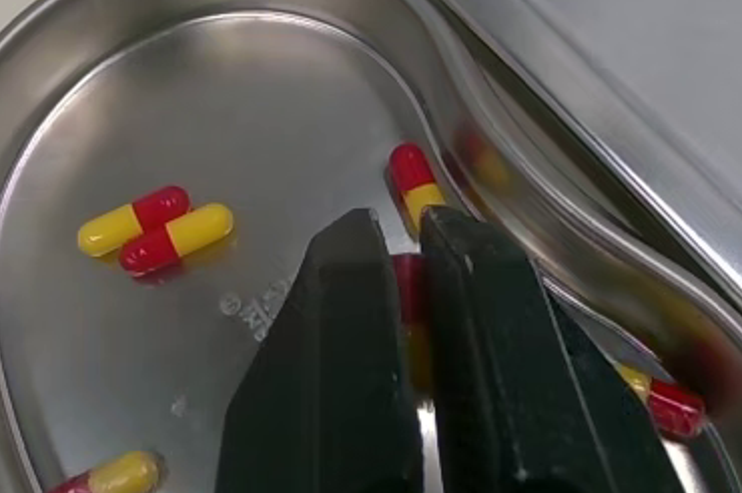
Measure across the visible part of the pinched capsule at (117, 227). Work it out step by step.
Actual size ≈ 2.3 cm
Edge pixels: (79, 247), (186, 193)
Size in the image = sqrt((186 - 79)^2 + (247 - 193)^2) = 120 px
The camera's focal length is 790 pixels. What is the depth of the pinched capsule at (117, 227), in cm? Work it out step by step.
Distance = focal length * actual size / size in the image = 790 * 2.3 / 120 = 15.1 cm
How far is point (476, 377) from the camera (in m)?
0.069
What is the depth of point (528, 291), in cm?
7.6
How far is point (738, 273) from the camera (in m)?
0.126
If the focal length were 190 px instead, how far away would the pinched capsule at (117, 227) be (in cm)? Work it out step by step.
Distance = focal length * actual size / size in the image = 190 * 2.3 / 120 = 3.6 cm
